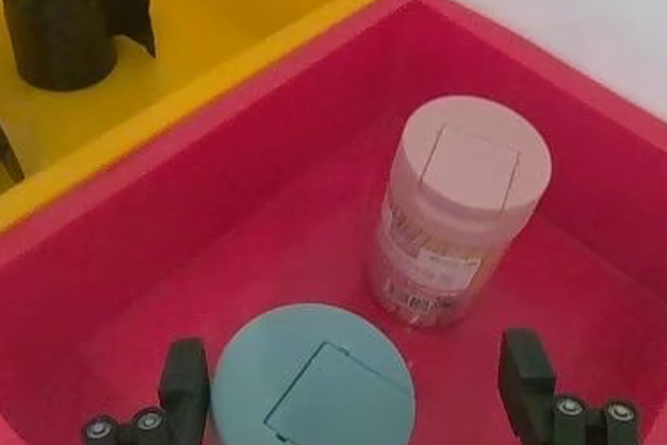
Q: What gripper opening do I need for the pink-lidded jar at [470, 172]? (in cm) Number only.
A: 4.4
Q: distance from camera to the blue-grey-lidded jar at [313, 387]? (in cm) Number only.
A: 16.2
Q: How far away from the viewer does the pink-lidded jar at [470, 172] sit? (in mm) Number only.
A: 217
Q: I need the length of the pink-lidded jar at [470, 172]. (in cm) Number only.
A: 8.6
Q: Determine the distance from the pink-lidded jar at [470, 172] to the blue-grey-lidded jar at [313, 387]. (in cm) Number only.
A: 9.0
